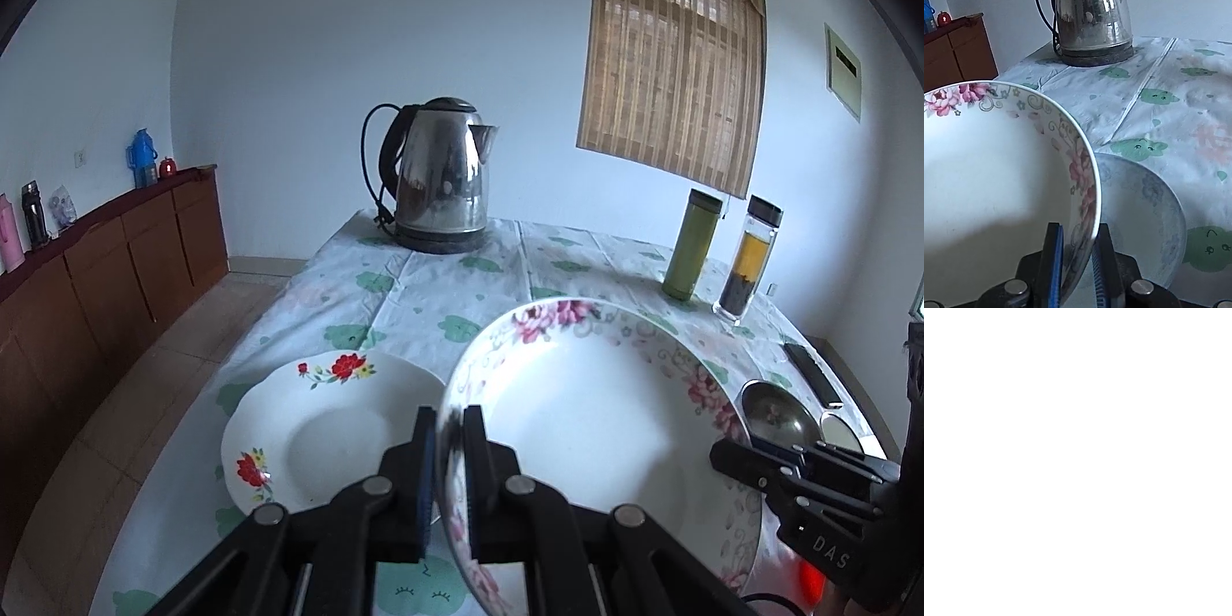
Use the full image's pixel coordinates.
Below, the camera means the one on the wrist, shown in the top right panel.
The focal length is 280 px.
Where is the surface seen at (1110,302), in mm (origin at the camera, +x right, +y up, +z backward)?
(9, -41, -70)

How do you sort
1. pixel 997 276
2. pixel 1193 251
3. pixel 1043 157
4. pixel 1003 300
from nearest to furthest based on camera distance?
pixel 1003 300, pixel 997 276, pixel 1043 157, pixel 1193 251

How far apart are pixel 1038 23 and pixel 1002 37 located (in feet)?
1.342

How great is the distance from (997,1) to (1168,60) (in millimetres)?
2014

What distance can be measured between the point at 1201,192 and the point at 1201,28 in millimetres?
1621

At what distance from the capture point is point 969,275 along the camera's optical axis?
0.141m

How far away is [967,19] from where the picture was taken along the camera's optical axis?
6.696 ft

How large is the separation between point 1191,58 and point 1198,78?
0.110 meters

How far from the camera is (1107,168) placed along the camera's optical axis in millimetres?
267

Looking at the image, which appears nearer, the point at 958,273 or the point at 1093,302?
the point at 958,273

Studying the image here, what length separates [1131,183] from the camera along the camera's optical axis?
0.827 ft

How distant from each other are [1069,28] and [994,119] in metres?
0.426

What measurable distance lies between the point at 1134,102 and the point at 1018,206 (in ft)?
0.958

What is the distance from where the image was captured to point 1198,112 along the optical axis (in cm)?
35.9

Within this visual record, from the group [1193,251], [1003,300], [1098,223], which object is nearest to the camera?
[1003,300]

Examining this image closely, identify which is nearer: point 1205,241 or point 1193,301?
point 1193,301

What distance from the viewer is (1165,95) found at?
16.00 inches

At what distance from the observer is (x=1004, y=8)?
2036 mm

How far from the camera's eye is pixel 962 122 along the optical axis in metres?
0.186

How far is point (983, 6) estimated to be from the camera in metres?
2.103

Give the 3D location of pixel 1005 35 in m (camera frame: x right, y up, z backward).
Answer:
(-0.617, 1.008, -2.211)

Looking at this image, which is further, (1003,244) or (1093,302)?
(1093,302)

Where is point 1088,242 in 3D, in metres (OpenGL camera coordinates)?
(0.004, -0.035, -0.108)
